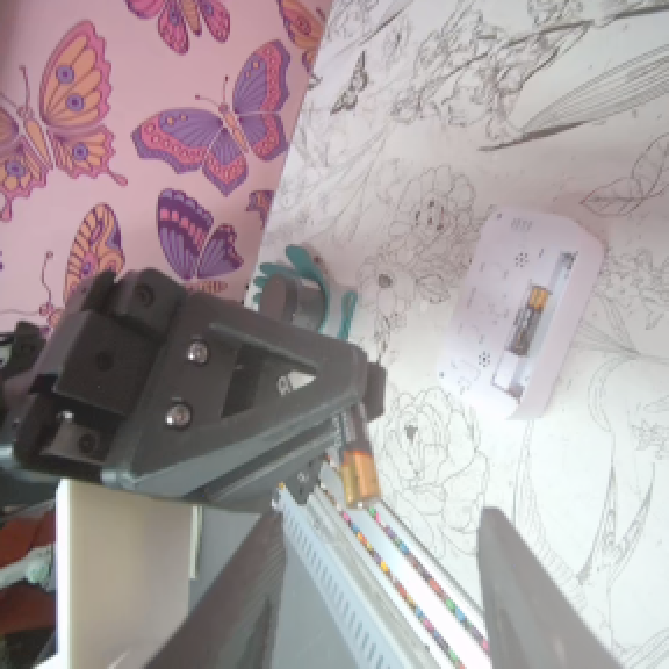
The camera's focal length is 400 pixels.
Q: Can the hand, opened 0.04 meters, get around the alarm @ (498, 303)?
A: Nope.
